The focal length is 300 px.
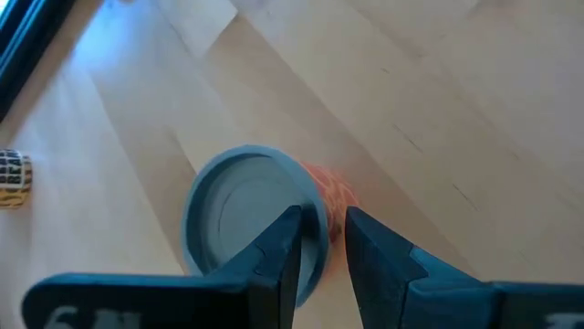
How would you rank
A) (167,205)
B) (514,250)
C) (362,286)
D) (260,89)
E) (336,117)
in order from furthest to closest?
(167,205)
(260,89)
(336,117)
(514,250)
(362,286)

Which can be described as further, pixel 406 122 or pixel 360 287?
pixel 406 122

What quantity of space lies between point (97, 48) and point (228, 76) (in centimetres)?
14.6

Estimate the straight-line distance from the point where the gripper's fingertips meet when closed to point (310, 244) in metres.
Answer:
0.01

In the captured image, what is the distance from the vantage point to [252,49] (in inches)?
6.90

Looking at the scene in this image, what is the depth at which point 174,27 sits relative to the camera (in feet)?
0.68

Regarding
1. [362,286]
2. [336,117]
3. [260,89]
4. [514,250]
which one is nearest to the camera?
[362,286]

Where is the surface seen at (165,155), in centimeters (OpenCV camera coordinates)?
(-8.8, -0.8, 20.0)

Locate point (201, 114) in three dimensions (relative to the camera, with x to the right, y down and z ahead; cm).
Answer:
(-6.0, -3.4, 18.9)

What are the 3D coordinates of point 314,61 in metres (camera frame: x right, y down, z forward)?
(0.011, -0.056, 0.157)

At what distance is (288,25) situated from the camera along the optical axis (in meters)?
0.17

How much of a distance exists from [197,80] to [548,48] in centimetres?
18.1

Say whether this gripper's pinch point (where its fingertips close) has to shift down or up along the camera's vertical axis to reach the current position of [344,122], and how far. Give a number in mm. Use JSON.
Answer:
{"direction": "up", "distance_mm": 42}

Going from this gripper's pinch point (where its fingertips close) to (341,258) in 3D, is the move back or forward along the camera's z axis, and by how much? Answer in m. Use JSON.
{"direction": "forward", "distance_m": 0.034}

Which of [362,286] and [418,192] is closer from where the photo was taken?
[362,286]

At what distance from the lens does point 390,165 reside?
13.7cm

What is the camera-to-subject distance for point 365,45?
0.478 ft

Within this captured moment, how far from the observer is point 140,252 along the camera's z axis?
0.674 ft

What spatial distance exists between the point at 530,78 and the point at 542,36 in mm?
17

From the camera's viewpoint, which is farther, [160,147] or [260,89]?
[160,147]

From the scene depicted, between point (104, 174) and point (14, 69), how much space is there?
0.636ft

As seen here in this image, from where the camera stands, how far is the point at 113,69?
0.764ft

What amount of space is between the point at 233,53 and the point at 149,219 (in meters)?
0.12

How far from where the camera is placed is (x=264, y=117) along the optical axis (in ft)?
0.55

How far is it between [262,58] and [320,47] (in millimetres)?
36

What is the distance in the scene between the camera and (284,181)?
0.375ft

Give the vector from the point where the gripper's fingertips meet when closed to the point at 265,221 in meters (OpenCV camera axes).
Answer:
(-0.021, 0.002, 0.008)
